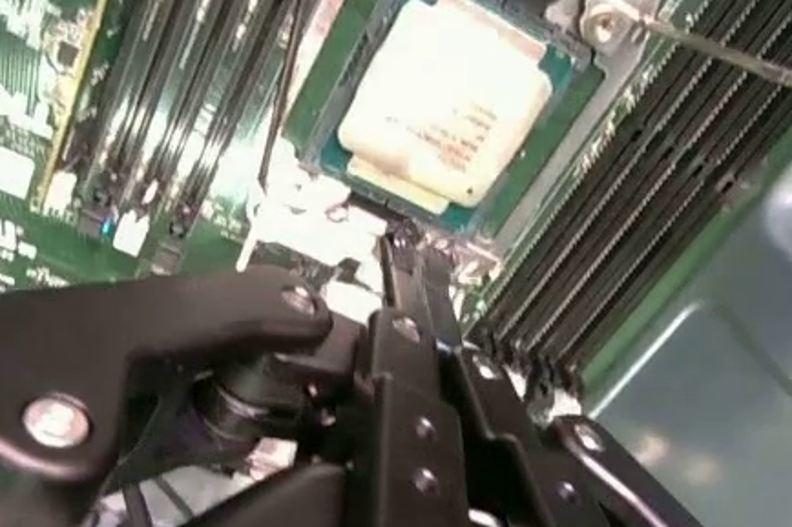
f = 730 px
<question>If this photo were cut into a left photo and a right photo, which one, left or right, would the thin lever mostly be missing from?</question>
<answer>Left.</answer>
<question>If the camera may only move in a straight line, which of the thin lever or the socket is the longer trip to bump?</question>
<answer>The socket.</answer>
<question>If I tell someone to run a cable straight from the camera to one object, which needs less cable, the socket or the thin lever?</question>
<answer>The thin lever.</answer>
<question>Panning which way, right or left, would be a mistake if you want the thin lever centred in the shot?</question>
<answer>Left.</answer>
<question>If the two objects switched spots, which would shift left in the camera's view, the socket or the cpu?</question>
<answer>The cpu.</answer>
<question>If rows were numbered upward starting from the bottom edge, which of the socket or the thin lever would be in a higher-numbered row?</question>
<answer>The thin lever.</answer>
